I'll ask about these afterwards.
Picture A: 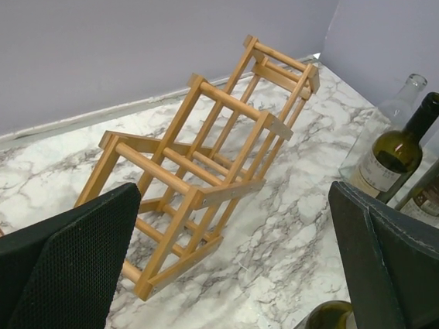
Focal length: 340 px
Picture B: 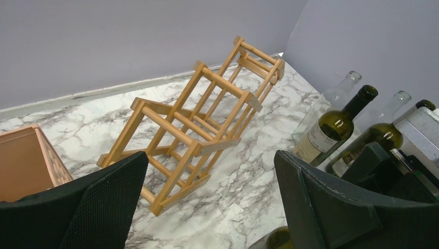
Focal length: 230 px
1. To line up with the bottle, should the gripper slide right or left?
right
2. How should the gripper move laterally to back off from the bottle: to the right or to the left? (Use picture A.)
left
